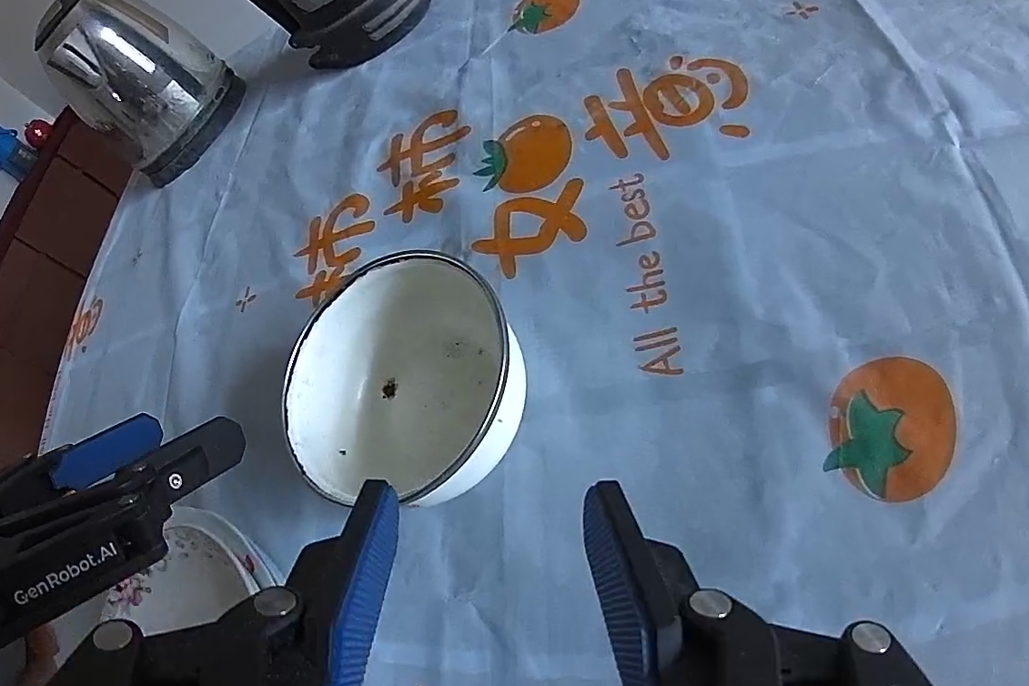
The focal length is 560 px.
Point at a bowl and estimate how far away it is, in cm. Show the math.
Position in the image: (407, 375)
Endpoints: (404, 252), (404, 503)
Size in the image = 503 - 252 = 251 px
Physical size: about 11.0 cm
Distance from the camera = focal length * physical size / size in the image = 560 * 11.0 / 251 = 24.5 cm
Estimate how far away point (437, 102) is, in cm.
34.9
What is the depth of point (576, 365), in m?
0.23
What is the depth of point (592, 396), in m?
0.22
